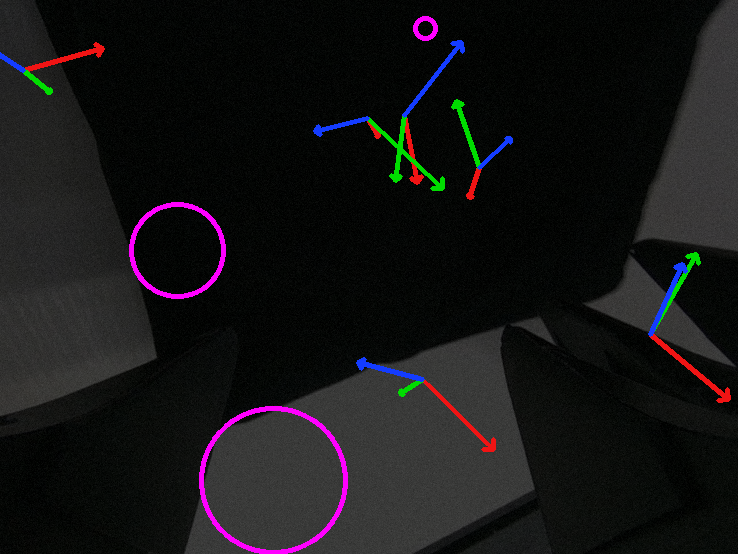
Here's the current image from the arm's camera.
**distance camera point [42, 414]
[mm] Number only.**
81

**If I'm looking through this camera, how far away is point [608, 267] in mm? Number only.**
253

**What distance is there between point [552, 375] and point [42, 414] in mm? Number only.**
107

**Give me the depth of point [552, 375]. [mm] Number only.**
110

